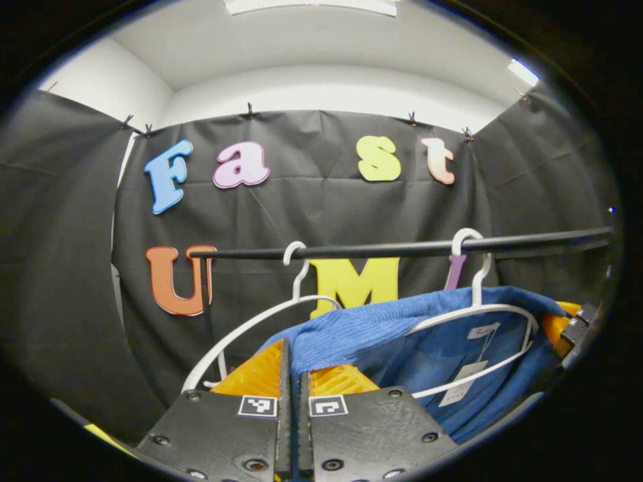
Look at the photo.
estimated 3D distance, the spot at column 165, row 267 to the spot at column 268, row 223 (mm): 403
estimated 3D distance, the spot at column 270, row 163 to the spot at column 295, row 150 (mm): 110
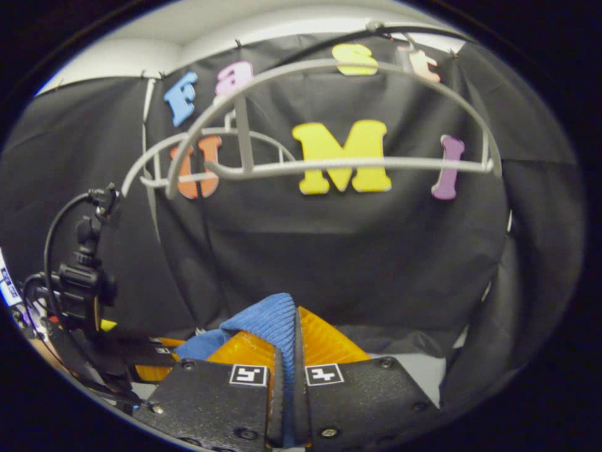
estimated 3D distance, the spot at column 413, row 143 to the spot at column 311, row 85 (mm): 488
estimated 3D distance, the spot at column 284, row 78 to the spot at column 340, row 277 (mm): 1051
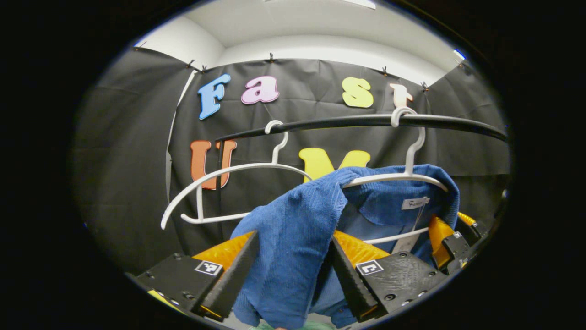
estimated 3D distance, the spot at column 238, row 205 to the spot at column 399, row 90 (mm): 1197
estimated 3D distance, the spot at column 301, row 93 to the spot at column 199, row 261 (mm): 766
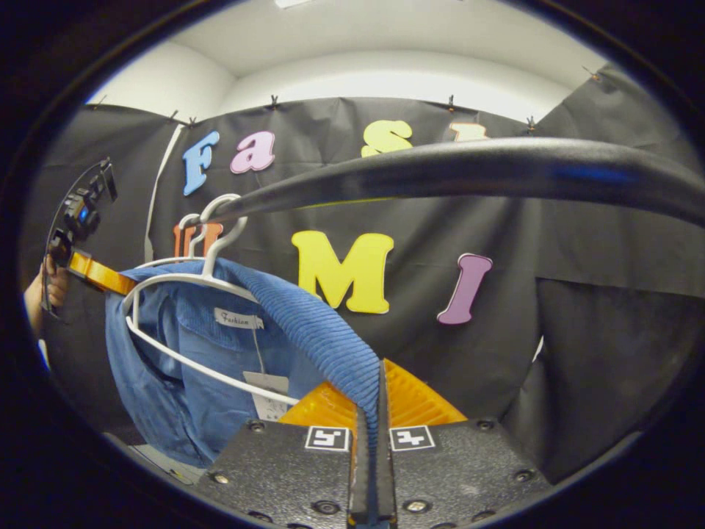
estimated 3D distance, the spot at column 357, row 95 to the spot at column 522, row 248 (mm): 990
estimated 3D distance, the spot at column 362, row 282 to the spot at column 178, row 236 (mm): 836
